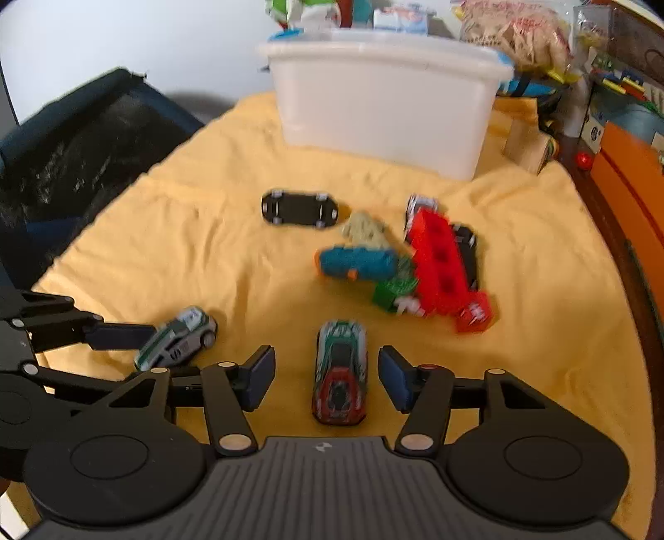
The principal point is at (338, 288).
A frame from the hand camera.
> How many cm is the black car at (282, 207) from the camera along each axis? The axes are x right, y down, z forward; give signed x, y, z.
(-4.0, -6.0, 25.2)
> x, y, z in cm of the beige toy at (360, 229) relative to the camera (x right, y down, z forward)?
(2.3, -3.8, 23.1)
